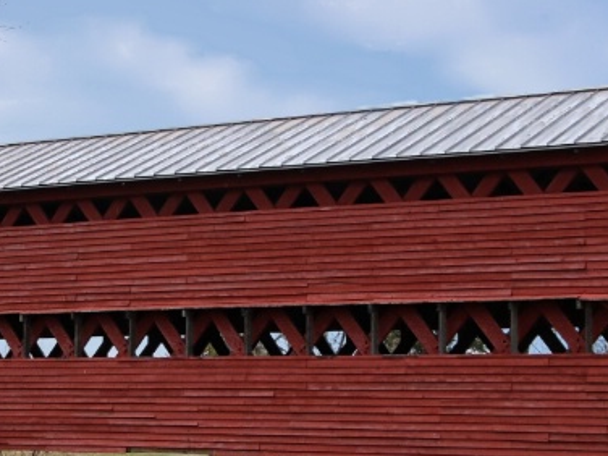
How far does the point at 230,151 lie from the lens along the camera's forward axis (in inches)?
901

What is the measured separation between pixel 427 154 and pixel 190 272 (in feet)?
12.9

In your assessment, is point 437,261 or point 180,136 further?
point 180,136

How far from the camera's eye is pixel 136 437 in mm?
22198

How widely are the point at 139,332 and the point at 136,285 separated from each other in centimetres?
94

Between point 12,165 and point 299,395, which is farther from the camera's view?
point 12,165

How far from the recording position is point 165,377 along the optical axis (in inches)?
869

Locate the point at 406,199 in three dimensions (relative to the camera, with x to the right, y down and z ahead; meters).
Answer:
(1.36, -0.38, 20.85)

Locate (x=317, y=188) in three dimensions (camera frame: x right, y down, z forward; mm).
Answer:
(182, -547, 21537)

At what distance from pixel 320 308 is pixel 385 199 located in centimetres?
182

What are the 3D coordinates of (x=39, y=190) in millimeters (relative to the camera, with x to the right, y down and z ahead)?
(-4001, -577, 23241)

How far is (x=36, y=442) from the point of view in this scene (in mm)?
22940

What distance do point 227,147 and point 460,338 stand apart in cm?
526

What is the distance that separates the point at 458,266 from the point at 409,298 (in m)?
0.77

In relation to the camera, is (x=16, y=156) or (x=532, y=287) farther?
(x=16, y=156)

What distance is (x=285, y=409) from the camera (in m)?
21.1

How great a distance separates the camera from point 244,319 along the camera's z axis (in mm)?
21742

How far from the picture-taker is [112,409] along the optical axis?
22422 millimetres

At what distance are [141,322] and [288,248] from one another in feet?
9.65

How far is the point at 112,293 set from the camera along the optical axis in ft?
73.9

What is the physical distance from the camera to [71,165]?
2414 centimetres
